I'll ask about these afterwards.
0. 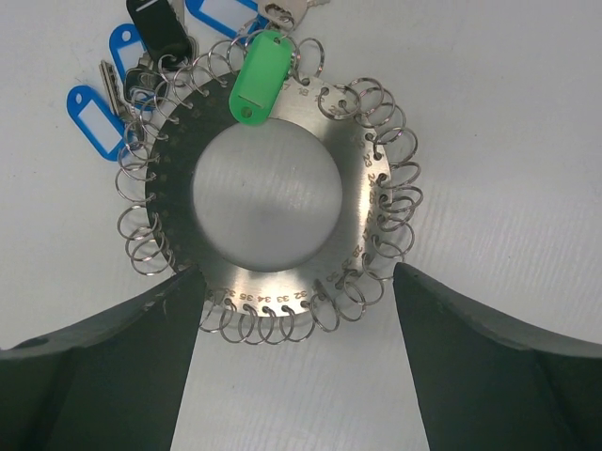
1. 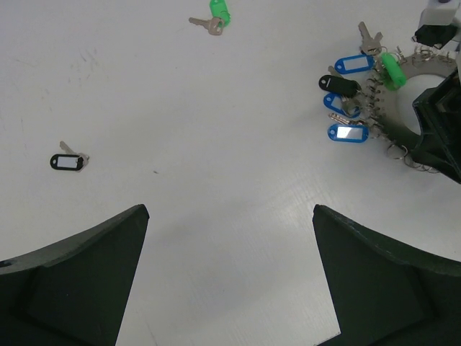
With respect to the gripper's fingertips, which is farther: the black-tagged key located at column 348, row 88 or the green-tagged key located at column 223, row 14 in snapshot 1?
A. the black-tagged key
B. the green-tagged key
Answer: B
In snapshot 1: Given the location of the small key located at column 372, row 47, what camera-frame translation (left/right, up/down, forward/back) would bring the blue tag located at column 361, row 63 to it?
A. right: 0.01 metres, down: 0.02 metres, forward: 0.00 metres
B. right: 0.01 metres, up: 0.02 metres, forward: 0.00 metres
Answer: B
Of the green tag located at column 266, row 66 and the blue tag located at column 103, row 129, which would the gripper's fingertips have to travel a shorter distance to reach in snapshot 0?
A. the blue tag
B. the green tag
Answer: B
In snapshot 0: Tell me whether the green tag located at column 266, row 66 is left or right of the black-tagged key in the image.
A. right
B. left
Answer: A
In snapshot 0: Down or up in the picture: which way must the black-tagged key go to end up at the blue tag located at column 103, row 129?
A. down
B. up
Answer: A
